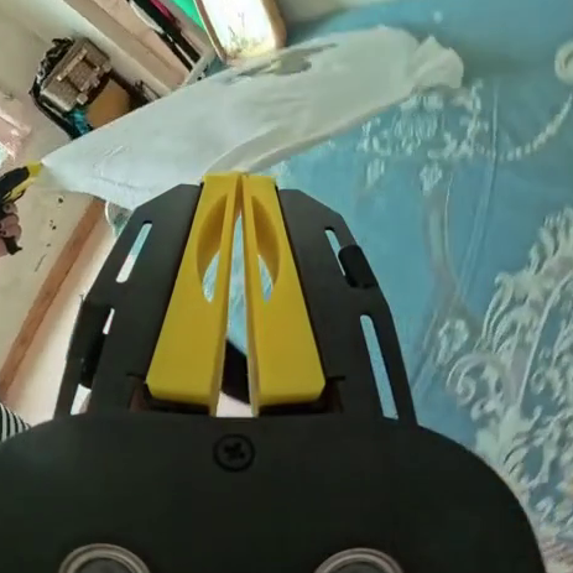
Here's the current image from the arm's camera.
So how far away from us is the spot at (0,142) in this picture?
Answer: approx. 2202 millimeters
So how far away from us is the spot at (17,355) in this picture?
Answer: approx. 3141 millimeters
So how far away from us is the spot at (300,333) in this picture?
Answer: approx. 76 millimeters
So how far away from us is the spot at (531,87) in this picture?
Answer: approx. 460 millimeters
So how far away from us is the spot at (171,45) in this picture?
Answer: approx. 1233 millimeters
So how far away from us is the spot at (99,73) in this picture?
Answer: approx. 1920 millimeters
